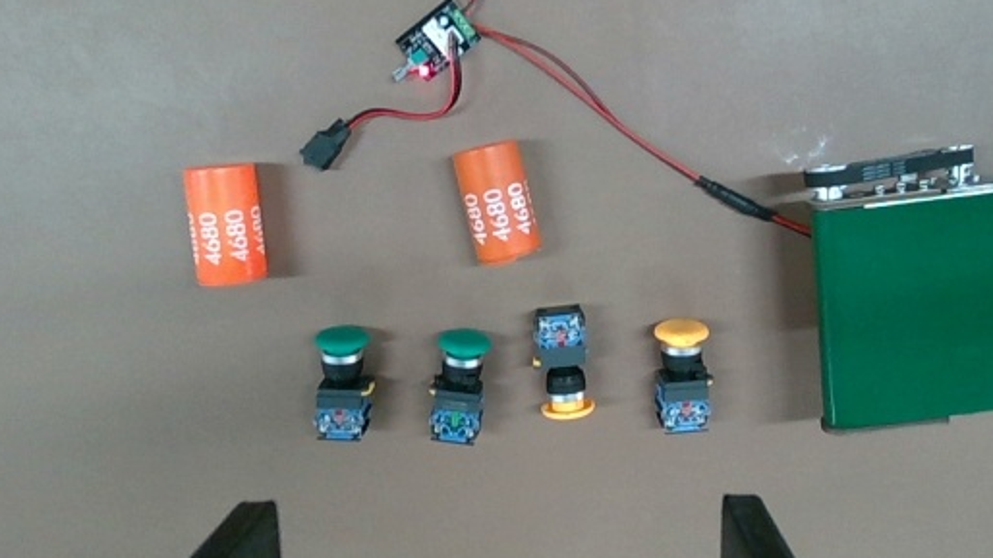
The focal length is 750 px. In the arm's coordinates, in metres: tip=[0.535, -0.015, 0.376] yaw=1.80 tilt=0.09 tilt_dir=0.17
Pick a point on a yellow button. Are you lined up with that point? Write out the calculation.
Yellow button: pixel (682, 331)
Going straight down, the gripper lands at: (541, 223)
Offset right in the image ≈ 0.101 m
Offset up in the image ≈ -0.075 m
Image right, in the arm's axes = (cos(yaw), sin(yaw)) = (cos(1.80), sin(1.80)) = (-0.227, 0.974)
Image up, in the arm's axes = (-sin(yaw), cos(yaw)) = (-0.974, -0.227)
Move = offset right · image right + offset up · image up = 0.101 · (-0.227, 0.974) + (-0.075) · (-0.974, -0.227) = (0.050, 0.115) m
Target = tip + move = (0.535, -0.015) + (0.050, 0.115) = (0.585, 0.100) m
Distance to move = √(0.050² + 0.115²) = 0.125 m
Lined up (within 0.02 m)? 0.125 ≥ 0.02, so no
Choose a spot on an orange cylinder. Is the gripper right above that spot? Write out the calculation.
Orange cylinder: pixel (223, 194)
Going straight down, the gripper lands at: (541, 223)
Offset right in the image ≈ -0.212 m
Offset up in the image ≈ 0.031 m
Image right, in the arm's axes = (cos(yaw), sin(yaw)) = (cos(1.80), sin(1.80)) = (-0.227, 0.974)
Image up, in the arm's axes = (-sin(yaw), cos(yaw)) = (-0.974, -0.227)
Move = offset right · image right + offset up · image up = -0.212 · (-0.227, 0.974) + 0.031 · (-0.974, -0.227) = (0.018, -0.214) m
Target = tip + move = (0.535, -0.015) + (0.018, -0.214) = (0.553, -0.229) m
Distance to move = √(0.018² + (-0.214)²) = 0.215 m
Lined up (within 0.02 m)? 0.215 ≥ 0.02, so no
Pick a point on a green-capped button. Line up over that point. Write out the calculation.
Green-capped button: pixel (339, 340)
Going straight down, the gripper lands at: (541, 223)
Offset right in the image ≈ -0.144 m
Offset up in the image ≈ -0.076 m
Image right, in the arm's axes = (cos(yaw), sin(yaw)) = (cos(1.80), sin(1.80)) = (-0.227, 0.974)
Image up, in the arm's axes = (-sin(yaw), cos(yaw)) = (-0.974, -0.227)
Move = offset right · image right + offset up · image up = -0.144 · (-0.227, 0.974) + (-0.076) · (-0.974, -0.227) = (0.107, -0.123) m
Target = tip + move = (0.535, -0.015) + (0.107, -0.123) = (0.642, -0.138) m
Distance to move = √(0.107² + (-0.123)²) = 0.163 m
Already lined up (within 0.02 m)? 0.163 ≥ 0.02, so no
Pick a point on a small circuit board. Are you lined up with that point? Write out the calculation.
Small circuit board: pixel (445, 29)
Going straight down, the gripper lands at: (541, 223)
Offset right in the image ≈ -0.062 m
Offset up in the image ≈ 0.138 m
Image right, in the arm's axes = (cos(yaw), sin(yaw)) = (cos(1.80), sin(1.80)) = (-0.227, 0.974)
Image up, in the arm's axes = (-sin(yaw), cos(yaw)) = (-0.974, -0.227)
Move = offset right · image right + offset up · image up = -0.062 · (-0.227, 0.974) + 0.138 · (-0.974, -0.227) = (-0.120, -0.092) m
Target = tip + move = (0.535, -0.015) + (-0.120, -0.092) = (0.415, -0.107) m
Distance to move = √((-0.120)² + (-0.092)²) = 0.151 m
Lined up (within 0.02 m)? 0.151 ≥ 0.02, so no
